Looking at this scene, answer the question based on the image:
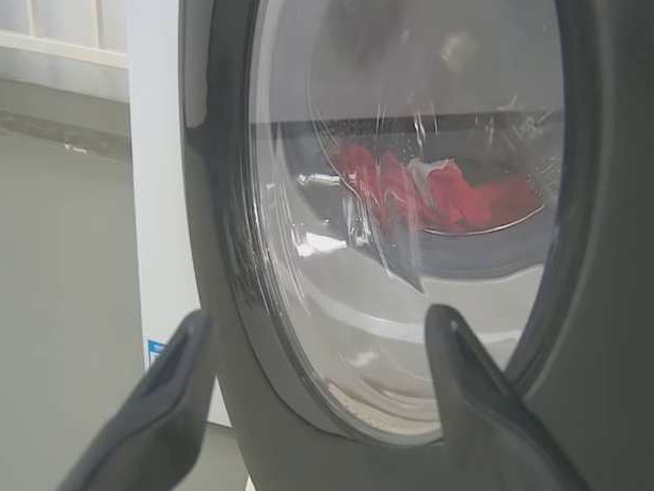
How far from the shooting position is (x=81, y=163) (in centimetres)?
125.5

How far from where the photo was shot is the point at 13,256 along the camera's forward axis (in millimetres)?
954

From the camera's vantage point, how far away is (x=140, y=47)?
1.439ft

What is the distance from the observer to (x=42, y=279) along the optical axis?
915 mm

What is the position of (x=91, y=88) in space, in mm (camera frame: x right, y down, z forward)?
(-594, -395, 1331)

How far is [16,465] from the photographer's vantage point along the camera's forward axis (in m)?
0.606

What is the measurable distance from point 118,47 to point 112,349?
2.550 ft

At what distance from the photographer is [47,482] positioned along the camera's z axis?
0.591m

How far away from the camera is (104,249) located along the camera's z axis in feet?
3.322

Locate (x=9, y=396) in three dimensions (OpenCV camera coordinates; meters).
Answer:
(-0.436, 0.208, 0.694)

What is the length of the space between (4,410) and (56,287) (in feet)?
0.902

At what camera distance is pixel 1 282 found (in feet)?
2.905

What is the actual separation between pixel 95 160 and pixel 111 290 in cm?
49.6
